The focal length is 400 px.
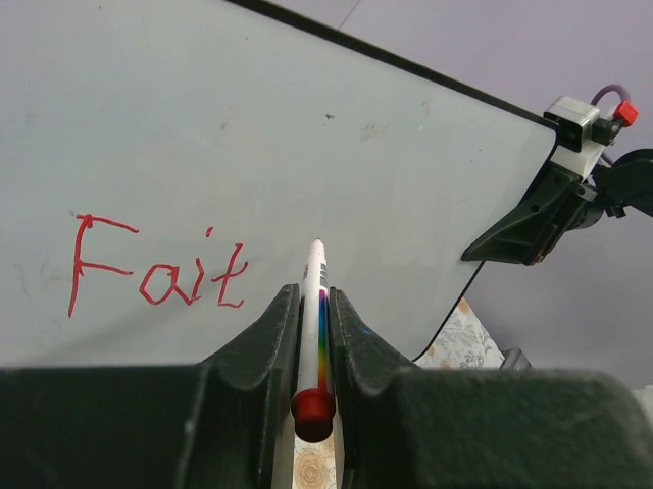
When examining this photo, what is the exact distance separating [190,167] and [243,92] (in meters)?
0.042

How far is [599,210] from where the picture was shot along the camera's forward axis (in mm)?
420

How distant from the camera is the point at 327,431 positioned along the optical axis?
0.089 metres

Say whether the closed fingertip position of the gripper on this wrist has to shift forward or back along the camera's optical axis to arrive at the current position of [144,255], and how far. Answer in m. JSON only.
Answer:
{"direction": "forward", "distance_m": 0.049}

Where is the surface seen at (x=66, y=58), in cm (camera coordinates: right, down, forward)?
(-8.7, -6.6, 13.7)

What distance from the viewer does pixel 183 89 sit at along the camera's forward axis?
16.4 centimetres

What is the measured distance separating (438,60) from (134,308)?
73.2 centimetres

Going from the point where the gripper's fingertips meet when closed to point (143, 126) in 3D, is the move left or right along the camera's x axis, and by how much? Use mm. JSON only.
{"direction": "left", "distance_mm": 71}

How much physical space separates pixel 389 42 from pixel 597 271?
570 mm

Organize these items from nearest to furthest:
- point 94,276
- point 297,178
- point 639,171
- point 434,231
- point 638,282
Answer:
point 94,276 → point 297,178 → point 434,231 → point 639,171 → point 638,282

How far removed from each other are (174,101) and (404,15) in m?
0.747

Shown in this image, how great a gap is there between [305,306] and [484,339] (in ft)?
2.203

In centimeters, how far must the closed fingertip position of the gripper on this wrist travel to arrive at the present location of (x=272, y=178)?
8.9

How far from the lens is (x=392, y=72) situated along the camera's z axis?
21.8cm

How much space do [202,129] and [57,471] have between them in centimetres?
16.8

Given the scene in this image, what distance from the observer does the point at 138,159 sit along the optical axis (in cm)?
17.1

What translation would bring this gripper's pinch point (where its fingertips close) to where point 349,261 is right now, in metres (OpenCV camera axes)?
(0.024, -0.009, 0.145)

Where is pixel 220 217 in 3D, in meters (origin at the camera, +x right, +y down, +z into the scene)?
(-0.051, -0.016, 0.211)

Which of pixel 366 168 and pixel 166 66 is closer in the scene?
pixel 166 66

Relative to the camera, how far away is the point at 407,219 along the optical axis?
0.998 ft

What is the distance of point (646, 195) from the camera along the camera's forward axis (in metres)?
0.385

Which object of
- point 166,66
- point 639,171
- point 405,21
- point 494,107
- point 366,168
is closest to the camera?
point 166,66

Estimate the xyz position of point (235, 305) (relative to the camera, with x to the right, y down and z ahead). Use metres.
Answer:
(-0.053, 0.036, 0.255)

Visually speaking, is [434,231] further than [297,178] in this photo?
Yes

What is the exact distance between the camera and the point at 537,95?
66.2 centimetres

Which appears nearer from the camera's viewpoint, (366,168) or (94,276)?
(94,276)

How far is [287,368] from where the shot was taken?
8.3 centimetres
